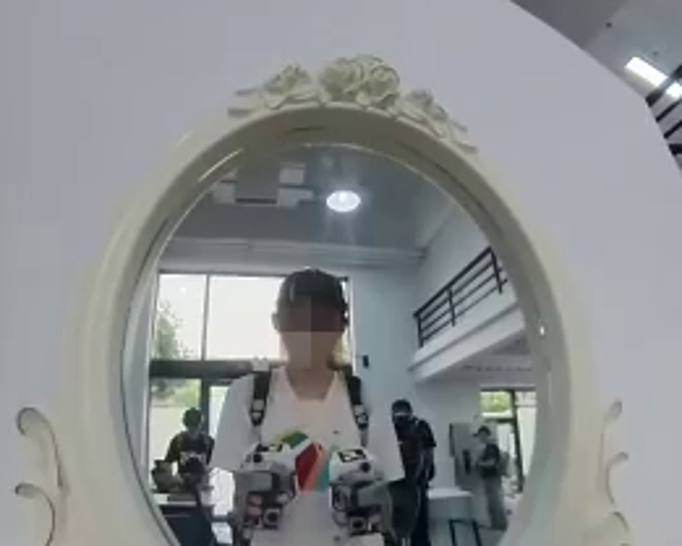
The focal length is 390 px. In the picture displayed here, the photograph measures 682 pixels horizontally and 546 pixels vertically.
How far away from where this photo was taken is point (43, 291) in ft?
1.060

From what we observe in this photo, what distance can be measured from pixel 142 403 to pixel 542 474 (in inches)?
16.32

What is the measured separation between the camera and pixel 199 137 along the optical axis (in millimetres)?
417

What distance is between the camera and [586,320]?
0.430m

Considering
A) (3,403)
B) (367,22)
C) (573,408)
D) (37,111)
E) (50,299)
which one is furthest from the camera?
(367,22)

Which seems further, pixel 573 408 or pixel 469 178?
pixel 469 178

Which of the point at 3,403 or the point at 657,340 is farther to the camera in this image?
the point at 657,340

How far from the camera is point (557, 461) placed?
0.352 metres

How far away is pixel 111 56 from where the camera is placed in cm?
50.1

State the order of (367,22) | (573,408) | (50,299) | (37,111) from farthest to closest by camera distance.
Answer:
(367,22) > (37,111) > (573,408) > (50,299)

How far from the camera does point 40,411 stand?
268 mm

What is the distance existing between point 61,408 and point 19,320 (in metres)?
0.102

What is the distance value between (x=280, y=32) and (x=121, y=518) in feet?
2.164

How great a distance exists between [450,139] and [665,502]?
1.802ft

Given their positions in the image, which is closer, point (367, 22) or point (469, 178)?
point (469, 178)

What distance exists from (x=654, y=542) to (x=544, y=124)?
0.678 metres

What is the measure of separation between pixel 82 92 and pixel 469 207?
1.732ft

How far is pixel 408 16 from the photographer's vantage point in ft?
2.340

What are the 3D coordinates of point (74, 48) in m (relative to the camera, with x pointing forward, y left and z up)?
(0.504, 0.389, 0.347)

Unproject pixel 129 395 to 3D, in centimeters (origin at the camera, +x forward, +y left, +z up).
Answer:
(31.0, 18.7, -10.2)

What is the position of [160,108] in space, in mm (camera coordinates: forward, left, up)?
(462, 220, 208)

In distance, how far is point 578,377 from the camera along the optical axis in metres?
0.389

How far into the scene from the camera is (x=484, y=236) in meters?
0.498
